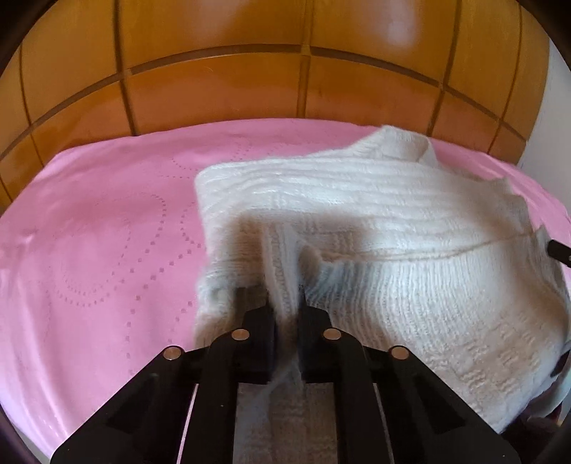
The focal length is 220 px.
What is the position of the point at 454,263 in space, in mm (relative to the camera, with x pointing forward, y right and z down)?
(133, 132, 21)

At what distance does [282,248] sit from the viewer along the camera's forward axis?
11.6 cm

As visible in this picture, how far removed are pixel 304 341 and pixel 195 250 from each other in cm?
11.8

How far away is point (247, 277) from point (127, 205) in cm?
17.9

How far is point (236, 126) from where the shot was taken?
0.361 m

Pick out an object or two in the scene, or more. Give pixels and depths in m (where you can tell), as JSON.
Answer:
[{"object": "pink bed", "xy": [100, 250], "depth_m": 0.152}, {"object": "white knit sweater", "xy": [393, 228]}]

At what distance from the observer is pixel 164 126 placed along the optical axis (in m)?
0.388

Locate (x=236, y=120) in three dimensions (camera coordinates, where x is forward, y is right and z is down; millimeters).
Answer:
(418, -106, -249)

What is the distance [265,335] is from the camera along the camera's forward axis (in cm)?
7.9

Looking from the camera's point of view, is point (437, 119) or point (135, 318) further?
point (437, 119)

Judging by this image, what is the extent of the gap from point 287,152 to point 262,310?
0.235m

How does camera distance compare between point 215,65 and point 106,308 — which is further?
point 215,65

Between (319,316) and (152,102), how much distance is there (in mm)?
500

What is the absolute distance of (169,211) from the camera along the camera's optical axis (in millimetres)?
189

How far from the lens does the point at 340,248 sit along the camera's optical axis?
0.455ft

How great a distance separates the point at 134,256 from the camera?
5.97 inches

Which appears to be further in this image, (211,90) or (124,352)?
(211,90)

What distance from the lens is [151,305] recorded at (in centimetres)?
12.7
